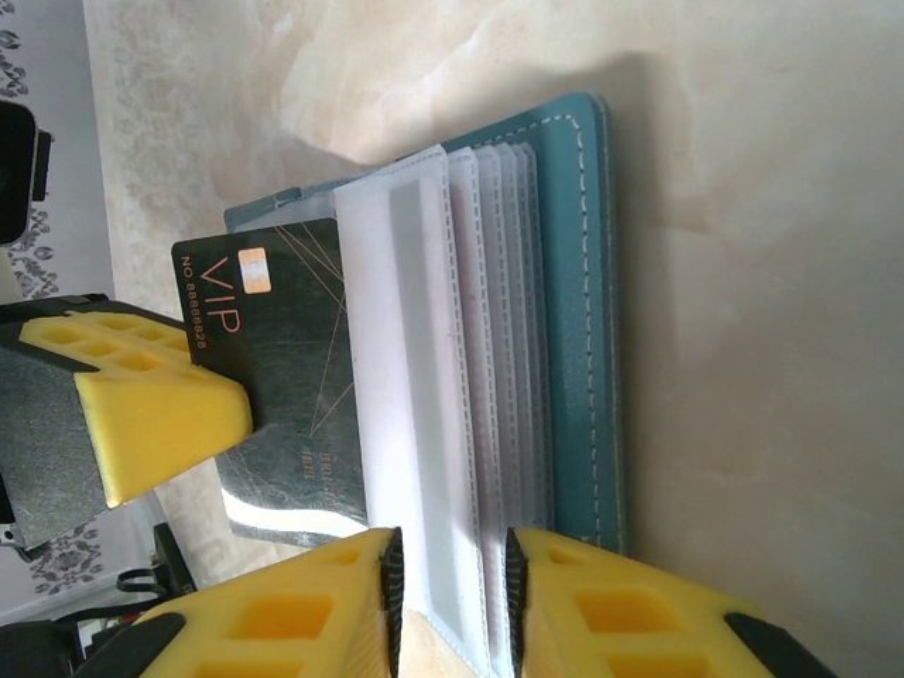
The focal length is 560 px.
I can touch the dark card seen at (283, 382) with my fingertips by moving 0.04 metres to the left, 0.00 metres up and 0.05 metres forward.
